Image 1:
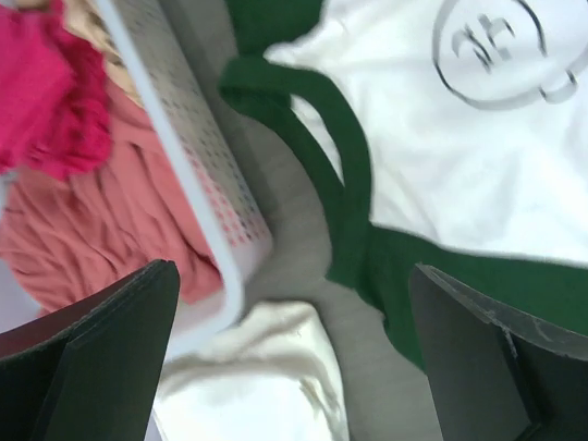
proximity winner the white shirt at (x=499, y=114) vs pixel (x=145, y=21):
the white shirt at (x=499, y=114)
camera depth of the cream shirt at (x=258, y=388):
37.0cm
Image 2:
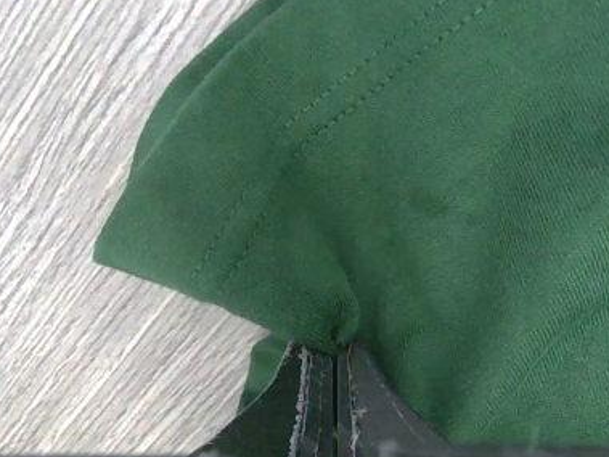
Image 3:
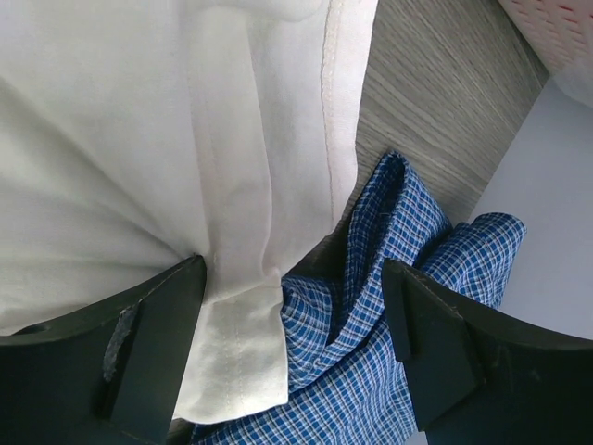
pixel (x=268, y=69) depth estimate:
13.1cm
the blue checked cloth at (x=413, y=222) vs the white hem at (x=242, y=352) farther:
the blue checked cloth
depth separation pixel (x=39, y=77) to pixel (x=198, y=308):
4.7cm
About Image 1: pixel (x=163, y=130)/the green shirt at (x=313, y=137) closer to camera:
pixel (x=163, y=130)
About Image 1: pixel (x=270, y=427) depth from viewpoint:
37.4cm
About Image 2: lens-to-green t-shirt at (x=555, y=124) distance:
13.3cm
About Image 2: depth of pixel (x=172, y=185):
15.9cm
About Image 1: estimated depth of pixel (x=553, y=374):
6.5cm
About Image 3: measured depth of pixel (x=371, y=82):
16.7cm
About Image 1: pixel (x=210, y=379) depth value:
40.9cm
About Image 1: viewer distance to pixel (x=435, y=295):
12.0cm
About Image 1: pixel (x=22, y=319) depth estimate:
41.6cm
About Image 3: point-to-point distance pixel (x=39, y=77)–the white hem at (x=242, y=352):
11.5cm
